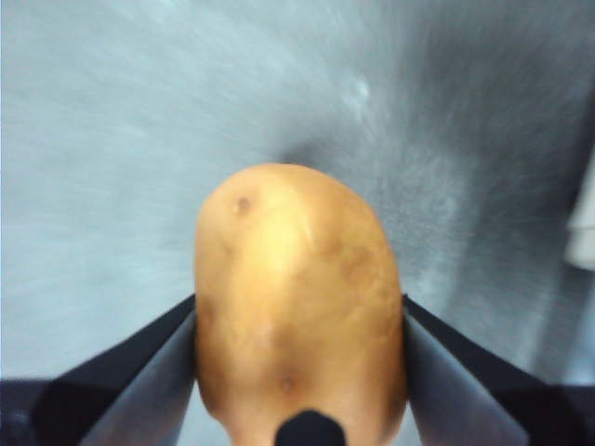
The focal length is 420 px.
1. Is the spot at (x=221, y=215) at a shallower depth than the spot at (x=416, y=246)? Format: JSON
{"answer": true}
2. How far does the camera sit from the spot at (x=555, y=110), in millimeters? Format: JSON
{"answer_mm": 175}
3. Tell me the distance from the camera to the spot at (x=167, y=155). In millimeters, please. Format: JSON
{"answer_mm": 187}
